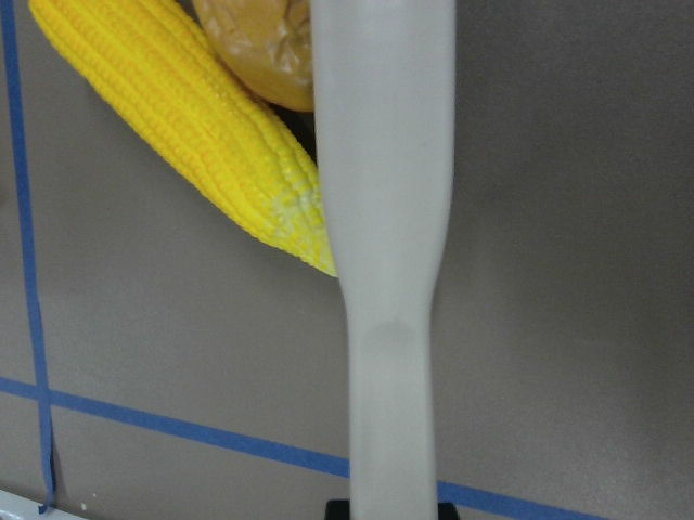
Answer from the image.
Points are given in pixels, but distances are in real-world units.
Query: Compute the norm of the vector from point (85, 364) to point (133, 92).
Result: It comes to 175 millimetres.
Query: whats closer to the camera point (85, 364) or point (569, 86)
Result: Should be point (569, 86).
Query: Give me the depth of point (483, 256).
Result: Estimated at 204 millimetres.
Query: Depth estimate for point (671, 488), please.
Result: 196 millimetres or so.
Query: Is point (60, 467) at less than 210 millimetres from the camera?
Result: no
